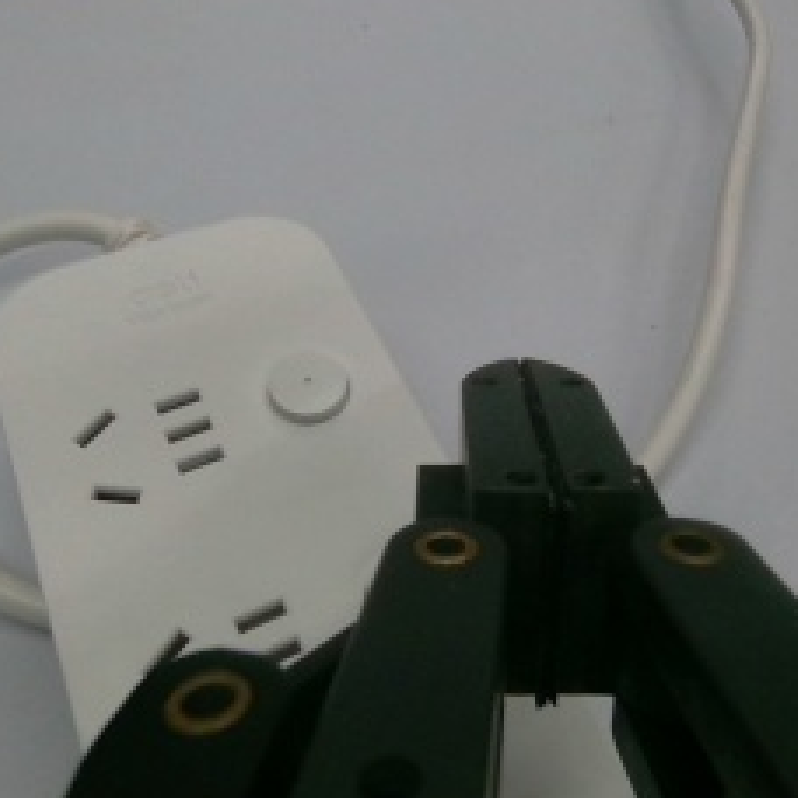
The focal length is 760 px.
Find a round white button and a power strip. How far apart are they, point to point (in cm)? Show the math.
Round white button: pixel (309, 376), depth ~ 13.8 cm
Power strip: pixel (222, 442), depth ~ 13.1 cm
Difference across the image ~ 1.8 cm
Depth difference = 13.8 - 13.1 = 0.7 cm
Distance = sqrt(difference across the image**2 + depth difference**2) = sqrt(1.8**2 + 0.7**2) = 1.9 cm
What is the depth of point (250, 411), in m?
0.135
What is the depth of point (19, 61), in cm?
26.0
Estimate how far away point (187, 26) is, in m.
0.280
